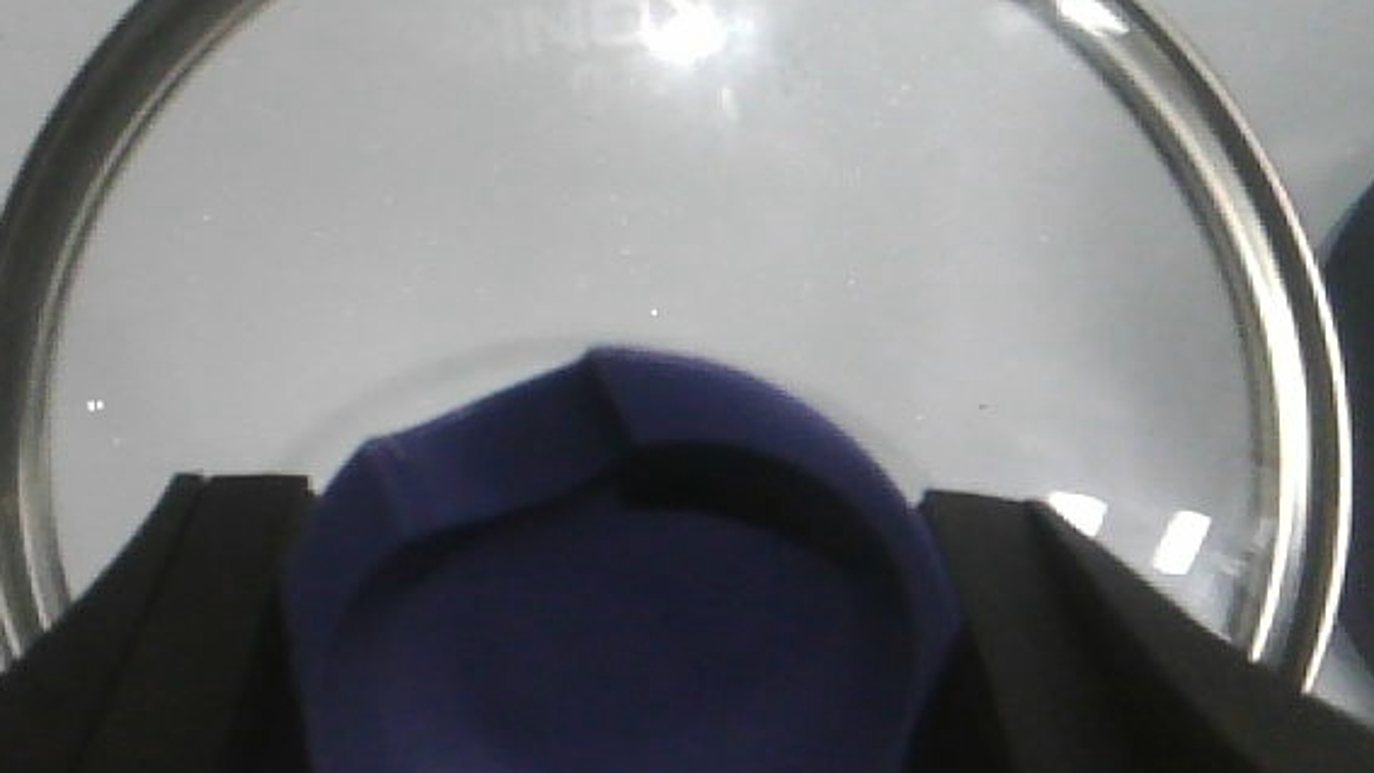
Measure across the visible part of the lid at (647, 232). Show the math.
Real size ≈ 16.8 cm
Edge pixels: (2, 221), (1303, 245)
Size in pixels = √((1303 - 2)² + (245 - 221)²) = 1301 px
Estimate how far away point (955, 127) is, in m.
0.240
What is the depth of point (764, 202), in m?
0.244
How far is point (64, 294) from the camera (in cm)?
16.0
